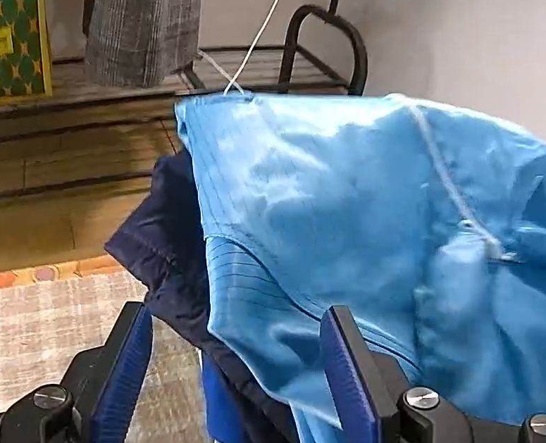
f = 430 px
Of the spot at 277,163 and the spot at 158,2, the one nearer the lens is the spot at 277,163.
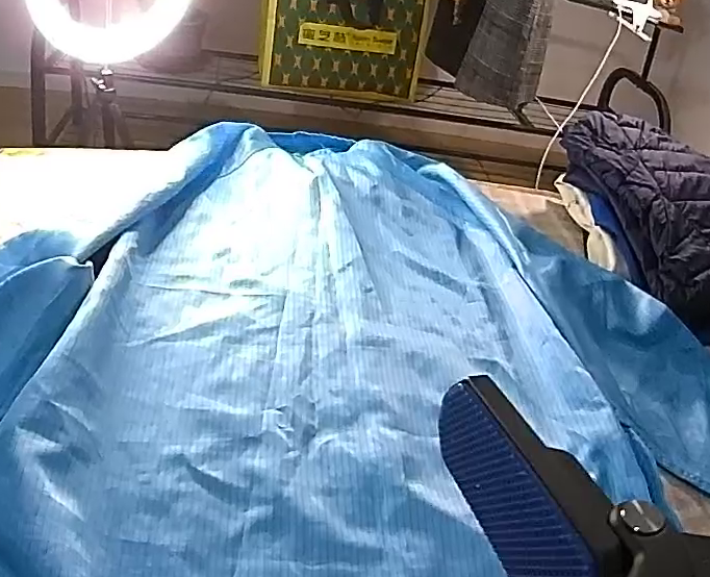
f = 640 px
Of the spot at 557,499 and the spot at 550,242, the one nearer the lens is the spot at 557,499.
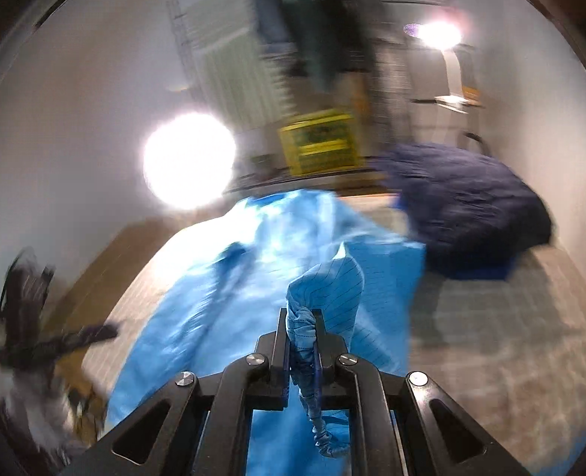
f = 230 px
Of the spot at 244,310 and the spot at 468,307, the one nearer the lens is the spot at 468,307.
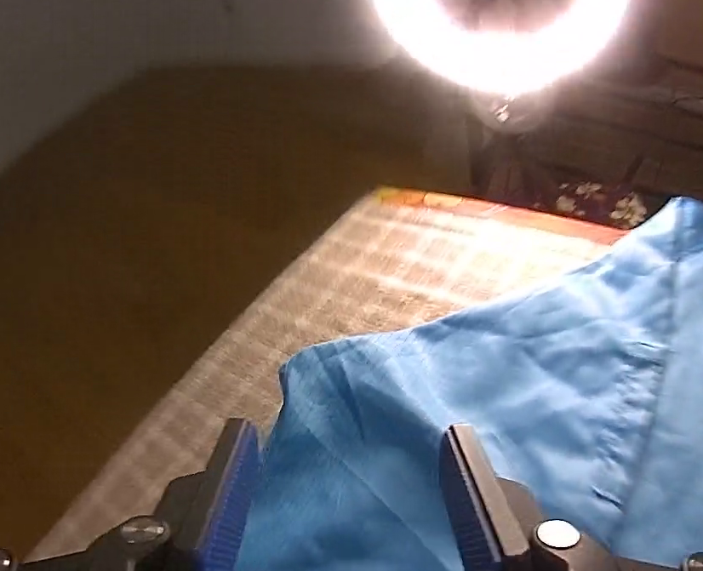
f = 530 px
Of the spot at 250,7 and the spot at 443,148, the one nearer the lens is the spot at 443,148.
